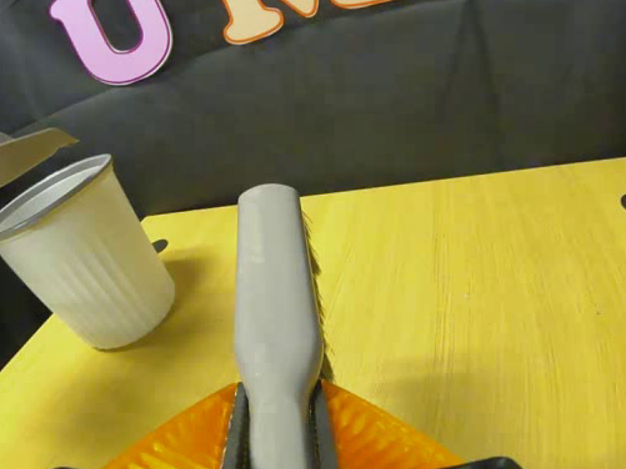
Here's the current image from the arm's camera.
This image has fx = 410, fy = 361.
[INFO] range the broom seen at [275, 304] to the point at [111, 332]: 39 cm
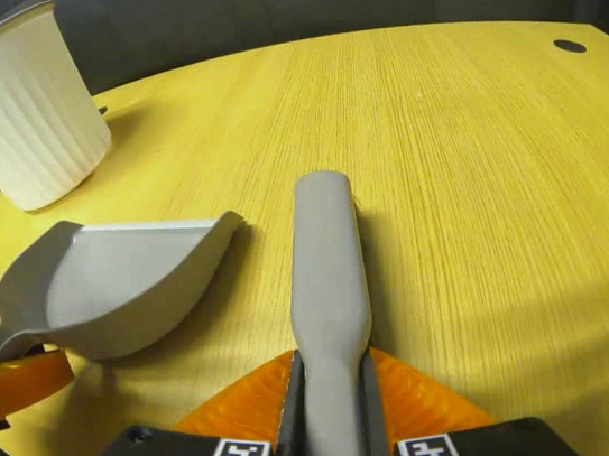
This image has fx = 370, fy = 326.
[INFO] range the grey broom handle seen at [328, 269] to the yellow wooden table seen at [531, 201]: 16 cm
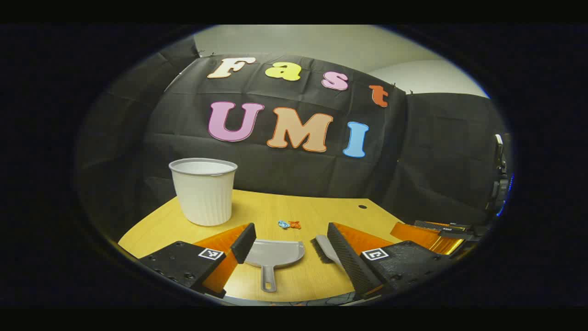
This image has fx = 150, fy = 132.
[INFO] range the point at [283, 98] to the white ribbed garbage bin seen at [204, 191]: 63 cm
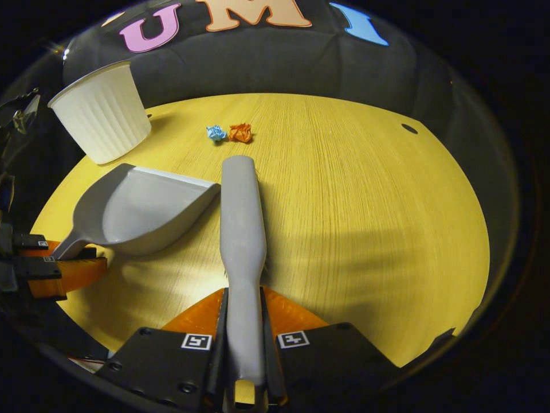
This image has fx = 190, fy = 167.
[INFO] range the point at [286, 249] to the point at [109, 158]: 41 cm
